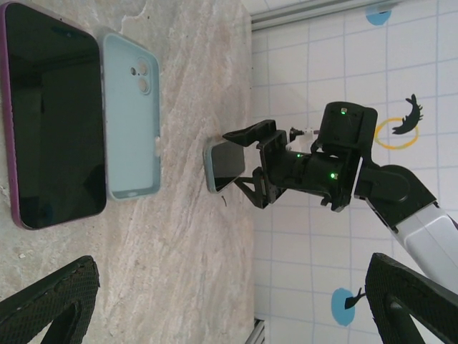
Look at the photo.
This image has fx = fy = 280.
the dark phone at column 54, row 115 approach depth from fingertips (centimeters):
12.4
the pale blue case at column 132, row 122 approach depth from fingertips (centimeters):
20.3
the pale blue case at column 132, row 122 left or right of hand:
left
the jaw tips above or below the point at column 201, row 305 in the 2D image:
above
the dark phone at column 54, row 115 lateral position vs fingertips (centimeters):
12.6 to the left
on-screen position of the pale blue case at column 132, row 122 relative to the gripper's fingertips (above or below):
above
